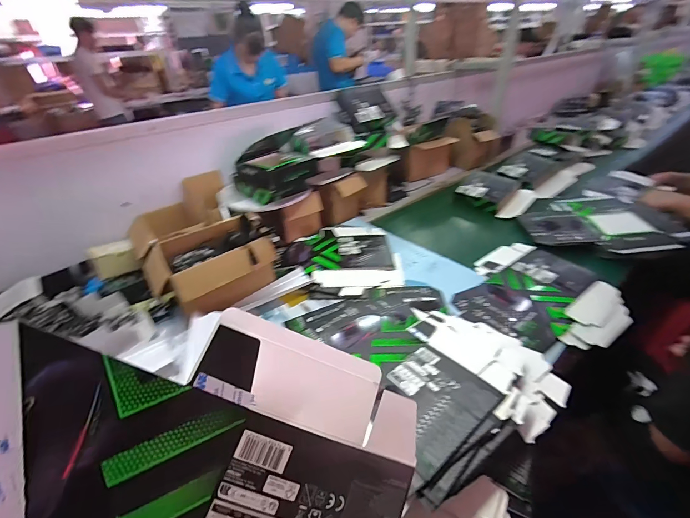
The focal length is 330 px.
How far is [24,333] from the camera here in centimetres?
22.8

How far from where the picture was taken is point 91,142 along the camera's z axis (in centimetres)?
88.2

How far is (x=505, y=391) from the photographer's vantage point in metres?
0.51

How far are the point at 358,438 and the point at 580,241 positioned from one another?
0.99 metres

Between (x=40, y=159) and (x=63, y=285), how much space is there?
1.064ft

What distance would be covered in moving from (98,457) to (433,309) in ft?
2.06

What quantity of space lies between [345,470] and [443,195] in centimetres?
122.7

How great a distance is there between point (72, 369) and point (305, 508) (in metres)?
0.20

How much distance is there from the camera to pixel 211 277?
710 mm

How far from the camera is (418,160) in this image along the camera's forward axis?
4.629 feet

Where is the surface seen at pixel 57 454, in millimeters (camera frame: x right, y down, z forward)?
(-197, 134, 223)

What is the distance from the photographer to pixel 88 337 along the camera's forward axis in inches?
24.75

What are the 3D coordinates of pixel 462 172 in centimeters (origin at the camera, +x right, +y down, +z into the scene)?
(54.0, -39.8, 149.6)

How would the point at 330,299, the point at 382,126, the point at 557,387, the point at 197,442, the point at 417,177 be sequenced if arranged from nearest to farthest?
1. the point at 197,442
2. the point at 557,387
3. the point at 330,299
4. the point at 382,126
5. the point at 417,177

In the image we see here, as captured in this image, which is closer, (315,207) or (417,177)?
(315,207)

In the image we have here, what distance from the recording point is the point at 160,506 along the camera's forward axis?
231 millimetres

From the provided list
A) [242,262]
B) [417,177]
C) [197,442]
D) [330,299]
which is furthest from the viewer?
[417,177]

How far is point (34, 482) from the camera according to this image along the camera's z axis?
211 millimetres

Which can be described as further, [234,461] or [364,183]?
[364,183]

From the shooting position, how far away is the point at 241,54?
1.90 metres

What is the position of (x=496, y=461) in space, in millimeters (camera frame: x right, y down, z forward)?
(218, 290, 467)

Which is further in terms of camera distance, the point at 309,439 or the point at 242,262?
the point at 242,262

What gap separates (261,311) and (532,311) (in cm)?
64.8
